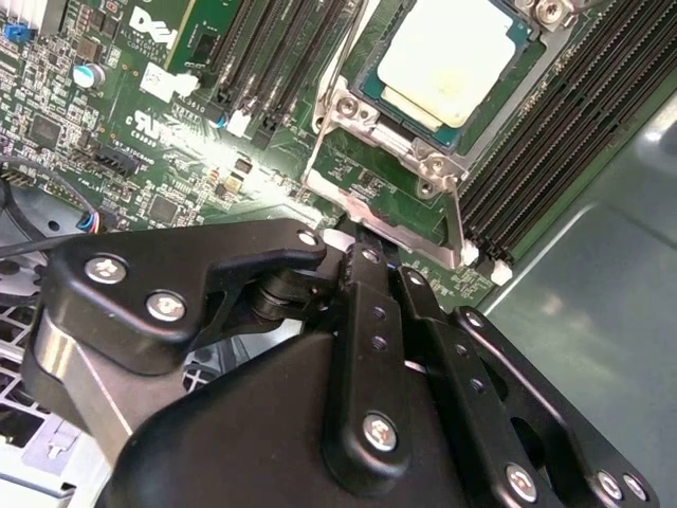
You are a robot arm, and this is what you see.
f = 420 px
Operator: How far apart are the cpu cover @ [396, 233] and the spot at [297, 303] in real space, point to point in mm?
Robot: 57
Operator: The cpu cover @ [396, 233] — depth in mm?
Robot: 155
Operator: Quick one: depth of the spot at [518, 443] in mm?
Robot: 74
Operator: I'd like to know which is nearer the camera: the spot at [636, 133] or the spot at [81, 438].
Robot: spot at [81, 438]
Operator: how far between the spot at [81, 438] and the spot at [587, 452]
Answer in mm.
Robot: 162
